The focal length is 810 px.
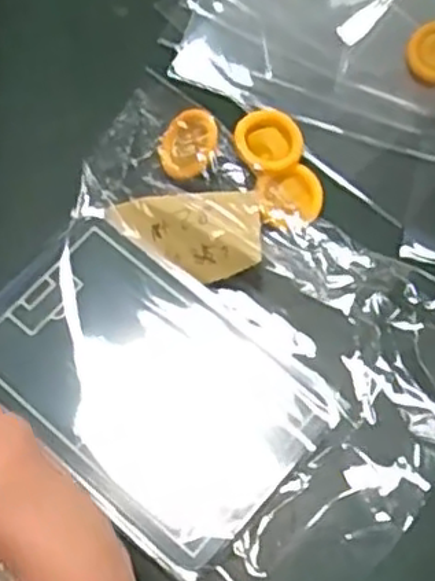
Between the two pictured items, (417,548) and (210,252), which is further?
(210,252)

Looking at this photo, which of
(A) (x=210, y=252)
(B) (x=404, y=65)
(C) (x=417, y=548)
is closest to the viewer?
(C) (x=417, y=548)

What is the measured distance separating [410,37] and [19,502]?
191 millimetres

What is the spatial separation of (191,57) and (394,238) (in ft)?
0.273

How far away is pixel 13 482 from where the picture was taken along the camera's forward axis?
0.408ft

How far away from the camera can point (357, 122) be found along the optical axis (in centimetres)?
24.8

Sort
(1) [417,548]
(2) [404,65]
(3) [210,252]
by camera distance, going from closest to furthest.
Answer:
(1) [417,548] → (3) [210,252] → (2) [404,65]

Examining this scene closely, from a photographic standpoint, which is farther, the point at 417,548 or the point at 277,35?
the point at 277,35

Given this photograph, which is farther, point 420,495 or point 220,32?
point 220,32

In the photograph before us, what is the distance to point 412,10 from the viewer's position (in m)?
0.254

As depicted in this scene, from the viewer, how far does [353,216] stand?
0.234m

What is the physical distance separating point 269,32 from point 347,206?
0.217ft

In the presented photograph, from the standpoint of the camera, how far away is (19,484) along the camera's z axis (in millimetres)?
125

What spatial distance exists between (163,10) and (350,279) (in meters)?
0.113

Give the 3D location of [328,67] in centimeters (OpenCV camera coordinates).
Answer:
(3.5, -6.9, 25.6)

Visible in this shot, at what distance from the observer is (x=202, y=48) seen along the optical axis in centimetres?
25.3

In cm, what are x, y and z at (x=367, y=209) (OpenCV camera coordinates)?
(4.3, -2.3, 23.5)

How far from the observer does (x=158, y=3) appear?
0.870 ft

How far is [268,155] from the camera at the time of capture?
237 mm

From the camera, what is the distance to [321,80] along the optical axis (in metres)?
0.254

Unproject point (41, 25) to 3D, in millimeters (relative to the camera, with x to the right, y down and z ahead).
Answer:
(-56, -84, 264)

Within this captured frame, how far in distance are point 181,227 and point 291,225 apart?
0.031 meters

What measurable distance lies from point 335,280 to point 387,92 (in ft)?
0.239
